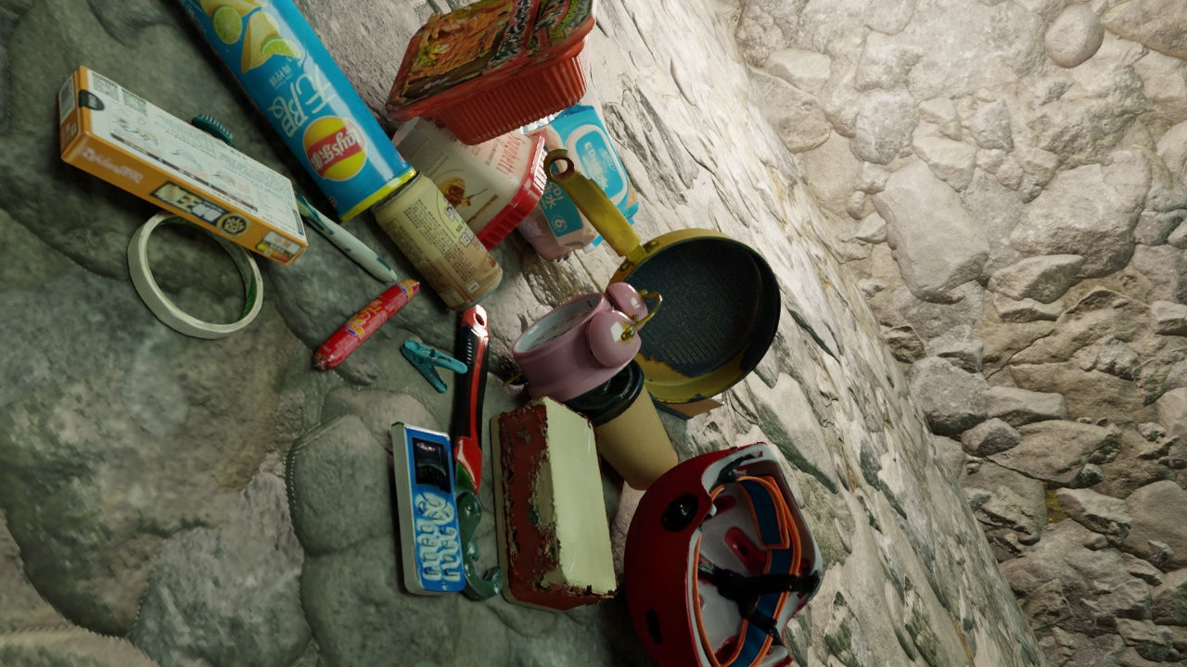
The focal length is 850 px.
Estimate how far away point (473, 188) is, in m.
0.72
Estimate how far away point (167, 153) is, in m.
0.53
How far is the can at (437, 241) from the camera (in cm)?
73.5
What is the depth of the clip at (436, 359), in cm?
69.1
